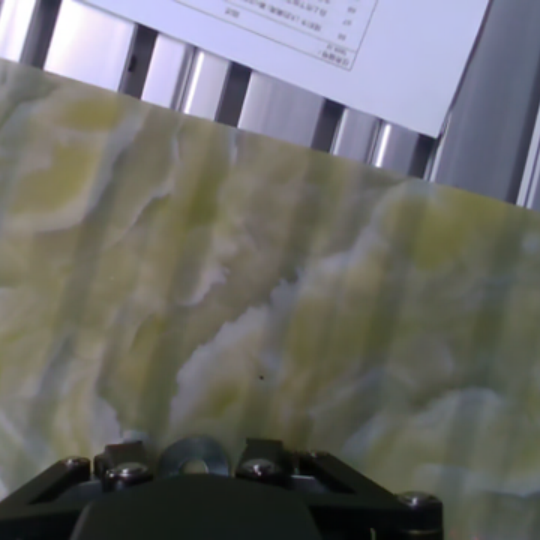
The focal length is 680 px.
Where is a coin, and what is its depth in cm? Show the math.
Location: (195, 452)
Edge pixels: (160, 458), (227, 455)
Span in the image = sqrt((227 - 160)**2 + (458 - 455)**2) = 67 px
Actual span ~ 2.6 cm
Depth = focal length * actual span / span in the image = 680 * 2.6 / 67 = 26.4 cm
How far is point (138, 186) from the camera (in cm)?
26.4
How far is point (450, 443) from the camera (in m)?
0.264
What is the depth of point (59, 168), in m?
0.264
